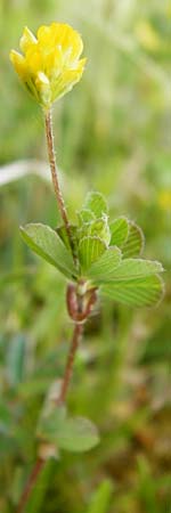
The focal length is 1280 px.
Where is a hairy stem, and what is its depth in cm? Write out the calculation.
Location: (56, 176)
Opposite edges: (46, 112), (74, 259)
Apparent span = sqrt((74 - 46)**2 + (259 - 112)**2) = 150 px
Actual span ~ 1.5 cm
Depth = focal length * actual span / apparent span = 1280 * 1.5 / 150 = 12.8 cm
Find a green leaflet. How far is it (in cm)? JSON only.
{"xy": [136, 269], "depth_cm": 13.0}
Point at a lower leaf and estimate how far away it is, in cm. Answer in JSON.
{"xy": [136, 291], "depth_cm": 14.1}
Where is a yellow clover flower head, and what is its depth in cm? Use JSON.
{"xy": [49, 62], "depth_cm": 12.3}
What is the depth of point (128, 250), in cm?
14.1
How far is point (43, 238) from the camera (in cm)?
12.9
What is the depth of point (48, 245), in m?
0.130
